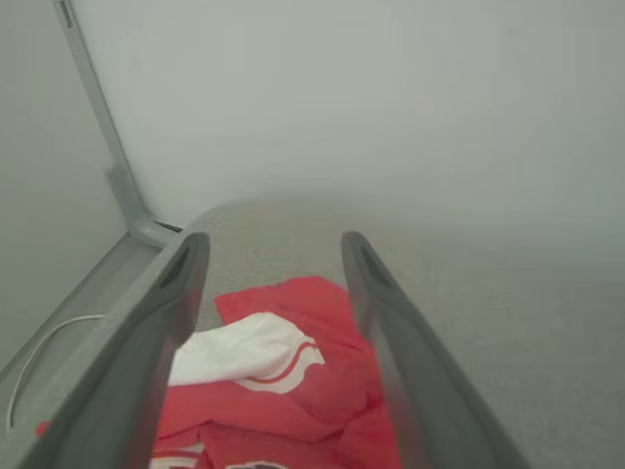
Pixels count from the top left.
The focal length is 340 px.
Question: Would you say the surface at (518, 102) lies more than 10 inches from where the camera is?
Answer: Yes.

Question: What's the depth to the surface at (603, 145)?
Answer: Roughly 15.2 inches.

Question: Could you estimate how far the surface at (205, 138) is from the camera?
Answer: Roughly 23.3 inches.

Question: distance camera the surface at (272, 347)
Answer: Roughly 7.7 inches.

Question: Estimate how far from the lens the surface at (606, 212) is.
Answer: Roughly 17.2 inches.

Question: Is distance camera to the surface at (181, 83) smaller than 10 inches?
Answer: No.

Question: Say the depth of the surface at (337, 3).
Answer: Roughly 15.0 inches.

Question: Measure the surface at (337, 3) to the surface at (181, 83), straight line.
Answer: Roughly 11.5 inches.

